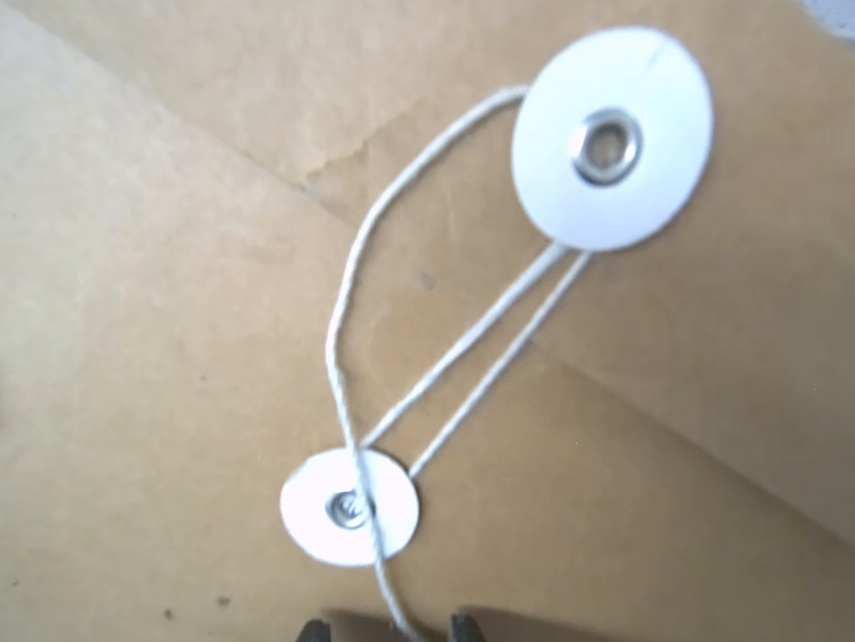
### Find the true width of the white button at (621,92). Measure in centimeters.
around 2.6 centimeters

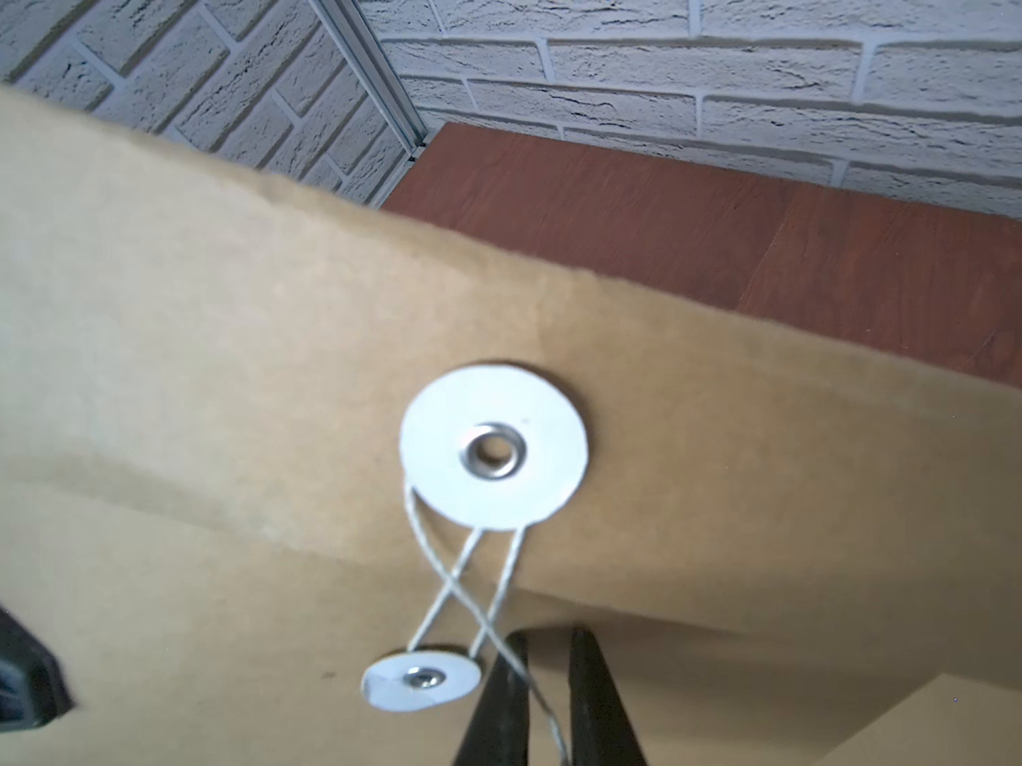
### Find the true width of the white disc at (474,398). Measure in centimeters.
around 2.5 centimeters

